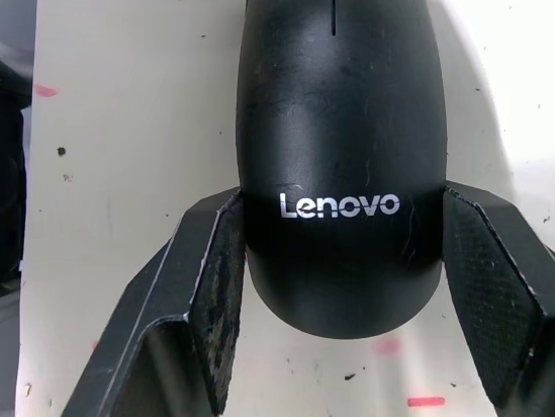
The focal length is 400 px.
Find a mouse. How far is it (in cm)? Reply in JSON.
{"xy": [342, 118], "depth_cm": 8.9}
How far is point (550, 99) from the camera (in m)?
0.134
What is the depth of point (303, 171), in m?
0.087
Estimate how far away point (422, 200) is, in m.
0.089
